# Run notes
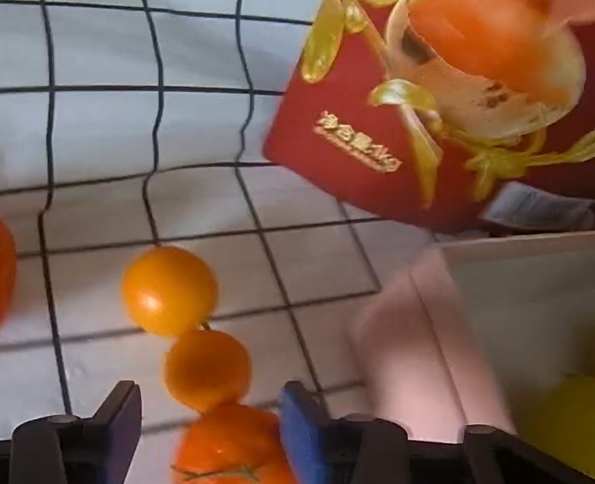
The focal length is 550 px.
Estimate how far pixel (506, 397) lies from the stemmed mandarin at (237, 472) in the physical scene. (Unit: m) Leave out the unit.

0.145

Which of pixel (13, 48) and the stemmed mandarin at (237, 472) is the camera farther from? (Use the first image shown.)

pixel (13, 48)

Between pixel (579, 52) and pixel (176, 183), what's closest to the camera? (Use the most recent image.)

pixel (579, 52)

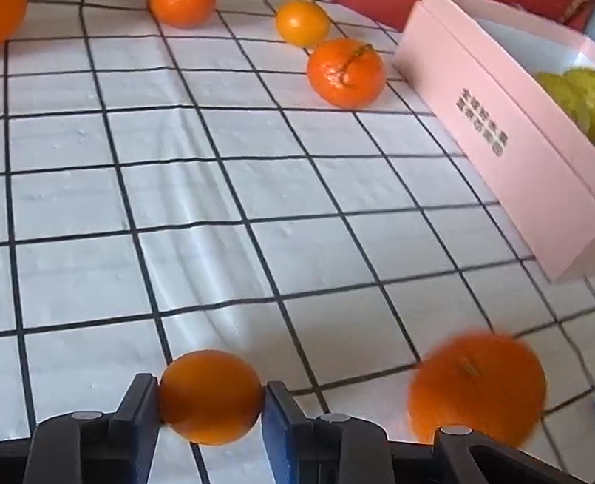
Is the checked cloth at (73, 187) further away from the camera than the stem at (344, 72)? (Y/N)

N

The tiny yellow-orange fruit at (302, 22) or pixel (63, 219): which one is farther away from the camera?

tiny yellow-orange fruit at (302, 22)

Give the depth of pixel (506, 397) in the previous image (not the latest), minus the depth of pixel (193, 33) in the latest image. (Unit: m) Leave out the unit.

-0.091

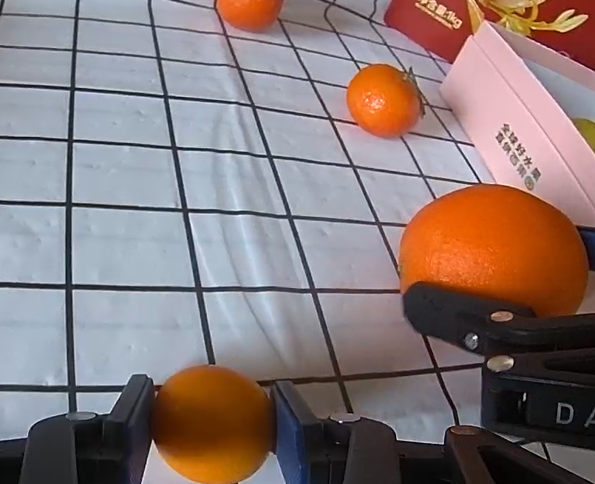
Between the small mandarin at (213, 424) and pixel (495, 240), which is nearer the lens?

small mandarin at (213, 424)

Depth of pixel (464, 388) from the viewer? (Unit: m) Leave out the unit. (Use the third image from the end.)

0.168

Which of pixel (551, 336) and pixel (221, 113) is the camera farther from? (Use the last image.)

pixel (221, 113)

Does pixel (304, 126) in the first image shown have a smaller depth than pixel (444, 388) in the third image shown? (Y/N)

N

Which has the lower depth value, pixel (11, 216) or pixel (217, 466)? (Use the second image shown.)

pixel (217, 466)

